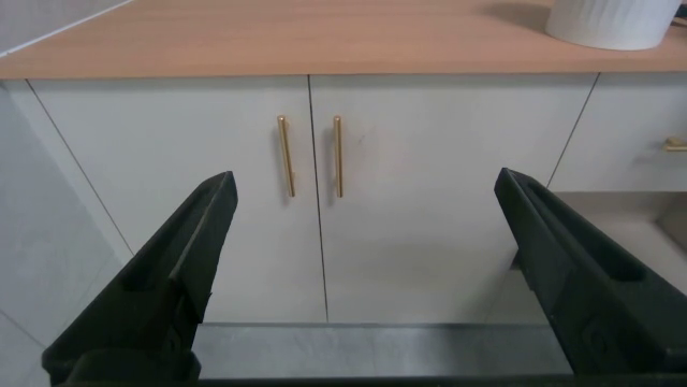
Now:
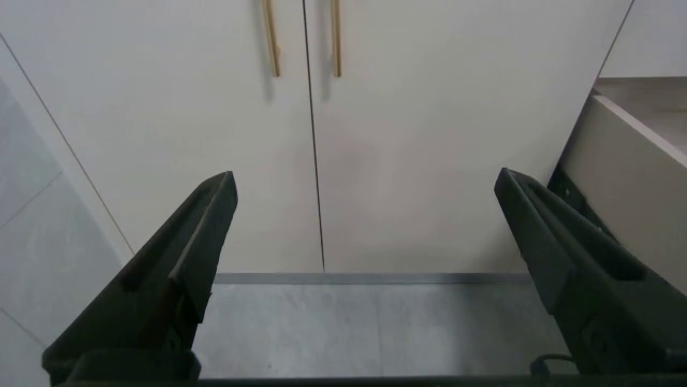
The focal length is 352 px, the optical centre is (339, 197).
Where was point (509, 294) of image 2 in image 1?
[488, 336]
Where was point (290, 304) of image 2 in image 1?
[298, 346]
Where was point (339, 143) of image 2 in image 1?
[341, 233]
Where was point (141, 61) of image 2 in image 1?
[183, 181]
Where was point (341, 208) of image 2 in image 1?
[343, 276]
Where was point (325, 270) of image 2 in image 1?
[329, 320]
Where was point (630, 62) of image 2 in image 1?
[574, 179]
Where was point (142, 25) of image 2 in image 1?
[186, 158]
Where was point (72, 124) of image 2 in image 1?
[125, 220]
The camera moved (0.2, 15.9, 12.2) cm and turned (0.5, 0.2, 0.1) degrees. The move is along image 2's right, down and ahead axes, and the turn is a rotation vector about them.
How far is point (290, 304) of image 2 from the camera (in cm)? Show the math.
Same point in image 1: (298, 346)
Lens distortion: small
Corrected for the turn = (298, 346) rotated by (-0.5, -0.2, -0.1) degrees = (297, 350)
Disparity in y = 350 - 304 = 46 px
Pixels from centre = 350 - 197 = 153 px
Depth = (focal length · move down - pixels from centre · move ahead) / disparity = (352 · 15.9 - 153 · 12.2) / 46 = (5596.8 - 1866.6) / 46 = 3730.2 / 46 = 81.1 cm
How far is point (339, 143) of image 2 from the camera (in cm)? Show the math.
Same point in image 1: (341, 233)
Lens distortion: small
Corrected for the turn = (341, 233) rotated by (-0.5, -0.2, -0.1) degrees = (340, 236)
Disparity in y = 236 - 143 = 93 px
Pixels from centre = 236 - 197 = 39 px
Depth = (focal length · move down - pixels from centre · move ahead) / disparity = (352 · 15.9 - 39 · 12.2) / 93 = (5596.8 - 475.8) / 93 = 5121 / 93 = 55.1 cm
